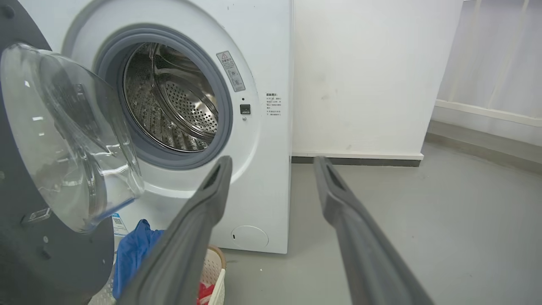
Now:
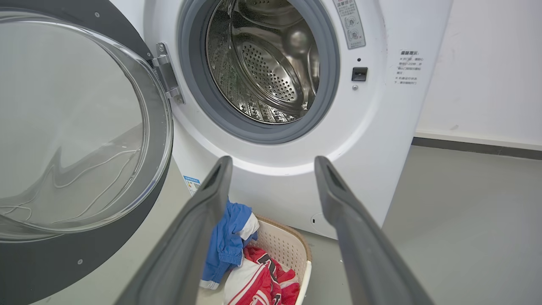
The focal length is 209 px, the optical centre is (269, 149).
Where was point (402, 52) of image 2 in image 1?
[267, 94]
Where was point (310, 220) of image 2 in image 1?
[230, 236]
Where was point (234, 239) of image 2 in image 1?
hidden
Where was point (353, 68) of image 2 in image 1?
[240, 105]
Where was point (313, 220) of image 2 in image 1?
[233, 236]
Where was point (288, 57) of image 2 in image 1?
[208, 95]
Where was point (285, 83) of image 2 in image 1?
[208, 116]
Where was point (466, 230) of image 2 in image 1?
hidden
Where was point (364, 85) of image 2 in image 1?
[250, 117]
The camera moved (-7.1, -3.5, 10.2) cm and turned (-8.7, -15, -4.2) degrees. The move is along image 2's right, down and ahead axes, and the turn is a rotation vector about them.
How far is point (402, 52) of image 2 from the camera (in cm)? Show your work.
Match in image 1: (267, 94)
Lens distortion: small
Without the rotation = (267, 94) rotated by (8.7, 15, 4.2) degrees = (330, 58)
Parallax in x = 330 − 402 = -72 px
Pixels from centre = 330 − 269 = 61 px
Depth = (focal length × move right − pixels from centre × move ahead) / parallax = (209 × (-7.1) − 61 × 10.2) / (-72) = (-1483.9 − 622.2) / (-72) = -2106.1 / (-72) = 29.3 cm
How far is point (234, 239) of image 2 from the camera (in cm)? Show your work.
Match in image 1: hidden, so can't triangulate
Depth ≈ 51.0 cm
